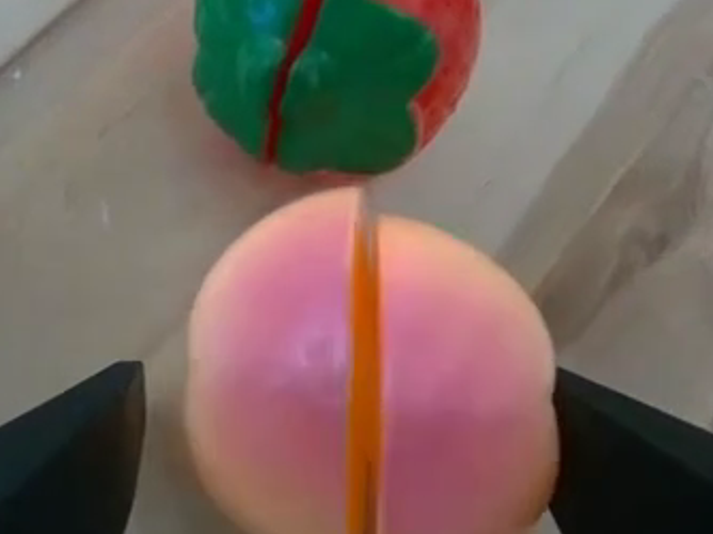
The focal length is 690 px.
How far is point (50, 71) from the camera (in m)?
0.122
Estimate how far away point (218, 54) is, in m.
0.101
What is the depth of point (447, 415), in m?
0.080
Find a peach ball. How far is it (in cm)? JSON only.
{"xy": [370, 400], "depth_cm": 8.0}
